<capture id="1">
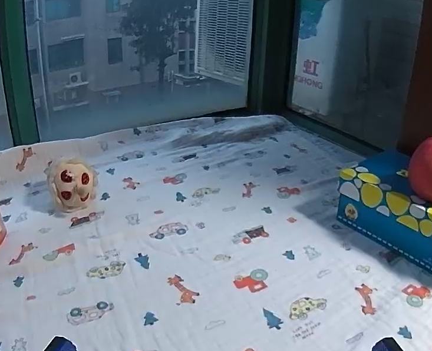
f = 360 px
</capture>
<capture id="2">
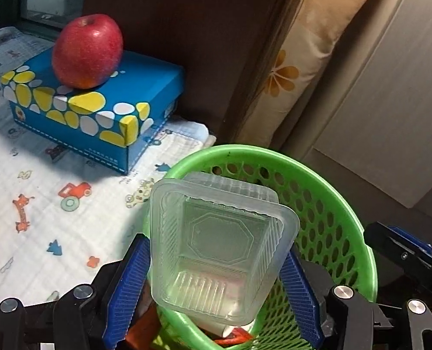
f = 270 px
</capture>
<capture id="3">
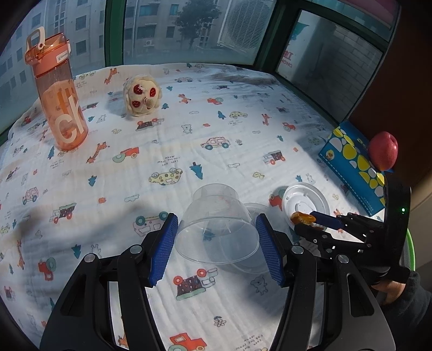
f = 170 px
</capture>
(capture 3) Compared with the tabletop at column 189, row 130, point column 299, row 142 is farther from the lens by 5.6cm.
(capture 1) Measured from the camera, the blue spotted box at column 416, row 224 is 40.9cm away.
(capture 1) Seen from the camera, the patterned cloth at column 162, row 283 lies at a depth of 41.1cm.
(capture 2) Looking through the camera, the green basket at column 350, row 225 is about 30.9cm away.
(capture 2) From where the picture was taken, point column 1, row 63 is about 40.2cm away.
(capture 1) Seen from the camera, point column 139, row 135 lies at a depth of 79.7cm.
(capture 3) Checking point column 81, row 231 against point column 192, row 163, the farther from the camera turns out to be point column 192, row 163.
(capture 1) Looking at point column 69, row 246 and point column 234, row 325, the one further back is point column 69, row 246.
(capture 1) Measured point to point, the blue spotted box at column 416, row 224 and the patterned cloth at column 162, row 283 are 32.6cm apart.
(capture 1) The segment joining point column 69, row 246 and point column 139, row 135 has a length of 38.0cm.
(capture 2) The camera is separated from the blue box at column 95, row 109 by 25.2cm.
